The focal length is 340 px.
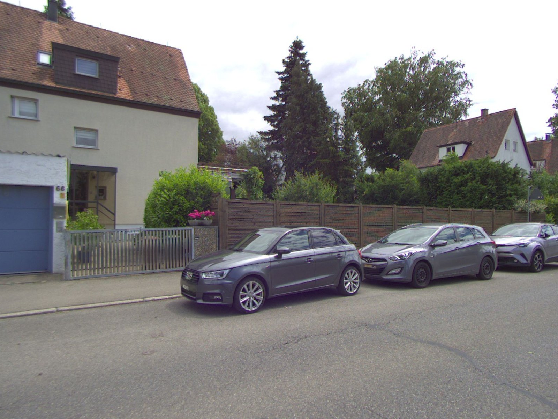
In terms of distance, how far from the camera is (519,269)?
1059cm

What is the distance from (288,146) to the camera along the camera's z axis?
3564 cm

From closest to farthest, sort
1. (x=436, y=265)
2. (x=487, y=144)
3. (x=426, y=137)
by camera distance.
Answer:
(x=436, y=265)
(x=487, y=144)
(x=426, y=137)

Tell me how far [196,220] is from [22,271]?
4.52 meters

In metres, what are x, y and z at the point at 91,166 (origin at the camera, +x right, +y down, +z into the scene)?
(-8.01, -1.75, 14.45)

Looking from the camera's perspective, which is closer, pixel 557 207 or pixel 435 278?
pixel 435 278

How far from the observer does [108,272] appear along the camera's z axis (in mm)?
8368

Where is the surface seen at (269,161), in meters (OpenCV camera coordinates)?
(-1.23, -5.54, 41.28)

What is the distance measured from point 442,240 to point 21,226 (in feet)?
34.6

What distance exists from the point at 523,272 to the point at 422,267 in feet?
13.2

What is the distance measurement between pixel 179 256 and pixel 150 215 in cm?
216

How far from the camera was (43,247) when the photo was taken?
8813 mm

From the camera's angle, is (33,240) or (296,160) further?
(296,160)

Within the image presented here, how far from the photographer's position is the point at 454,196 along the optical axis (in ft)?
69.6

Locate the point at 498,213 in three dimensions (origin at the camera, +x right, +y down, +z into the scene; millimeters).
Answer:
(11559, 190, 18491)

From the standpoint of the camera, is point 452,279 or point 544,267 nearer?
point 452,279

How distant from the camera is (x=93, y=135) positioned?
622 inches

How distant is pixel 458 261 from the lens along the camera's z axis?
8882 millimetres

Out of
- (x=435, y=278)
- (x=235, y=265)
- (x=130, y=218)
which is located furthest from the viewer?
(x=130, y=218)

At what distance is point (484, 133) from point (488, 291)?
32014mm

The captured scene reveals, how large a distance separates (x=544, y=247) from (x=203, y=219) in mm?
11042

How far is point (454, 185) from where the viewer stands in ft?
70.4

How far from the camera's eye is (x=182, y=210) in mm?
10798
